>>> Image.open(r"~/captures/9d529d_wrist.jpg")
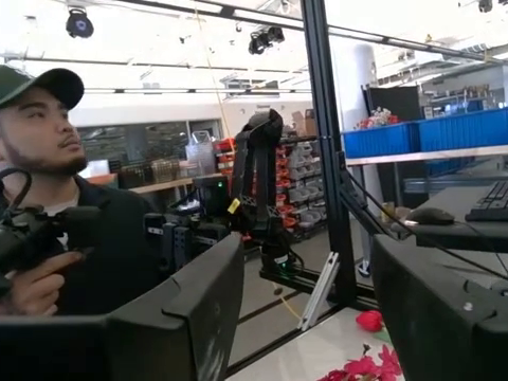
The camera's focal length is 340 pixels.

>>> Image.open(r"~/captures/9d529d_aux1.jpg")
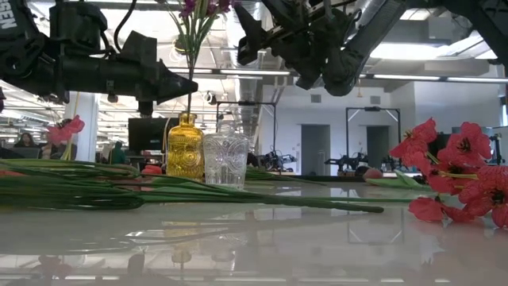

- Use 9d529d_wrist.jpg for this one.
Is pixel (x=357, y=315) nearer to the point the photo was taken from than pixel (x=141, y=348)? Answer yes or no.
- no
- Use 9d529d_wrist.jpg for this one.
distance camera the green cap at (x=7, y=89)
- 549 mm
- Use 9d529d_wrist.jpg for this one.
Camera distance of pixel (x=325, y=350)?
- 518 mm
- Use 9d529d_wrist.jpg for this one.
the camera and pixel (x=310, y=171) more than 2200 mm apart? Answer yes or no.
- yes
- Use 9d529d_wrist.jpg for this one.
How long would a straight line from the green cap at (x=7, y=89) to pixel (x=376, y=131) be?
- 2114 mm
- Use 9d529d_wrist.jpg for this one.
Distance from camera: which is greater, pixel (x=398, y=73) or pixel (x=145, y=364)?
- pixel (x=398, y=73)
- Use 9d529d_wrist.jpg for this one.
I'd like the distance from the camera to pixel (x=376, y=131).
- 2265 mm
